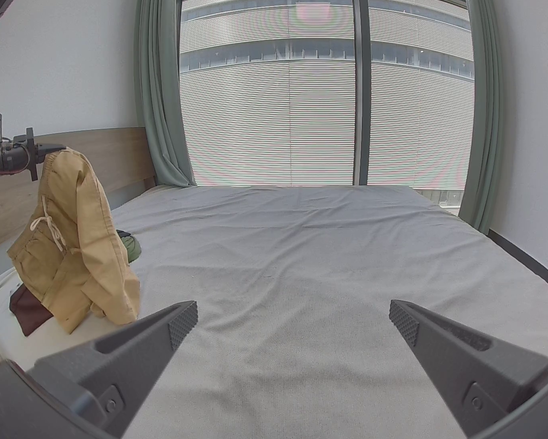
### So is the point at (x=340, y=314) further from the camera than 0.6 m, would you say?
No.

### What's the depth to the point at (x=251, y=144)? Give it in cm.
148.6 cm.

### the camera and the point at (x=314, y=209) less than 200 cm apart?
Yes.

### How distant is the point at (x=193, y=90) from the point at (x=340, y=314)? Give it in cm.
168.6 cm.

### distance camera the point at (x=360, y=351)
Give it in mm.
324 mm.

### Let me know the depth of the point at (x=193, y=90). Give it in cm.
135.3 cm.

